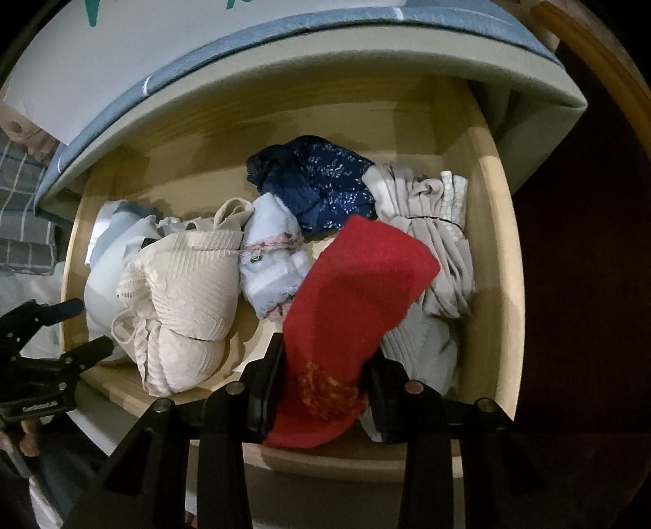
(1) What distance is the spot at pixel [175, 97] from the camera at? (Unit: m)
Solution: roughly 0.071 m
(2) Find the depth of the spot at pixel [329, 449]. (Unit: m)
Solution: roughly 0.102 m
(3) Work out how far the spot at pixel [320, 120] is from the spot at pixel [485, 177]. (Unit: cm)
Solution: roughly 16.4 cm
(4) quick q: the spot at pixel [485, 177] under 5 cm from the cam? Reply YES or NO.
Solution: NO
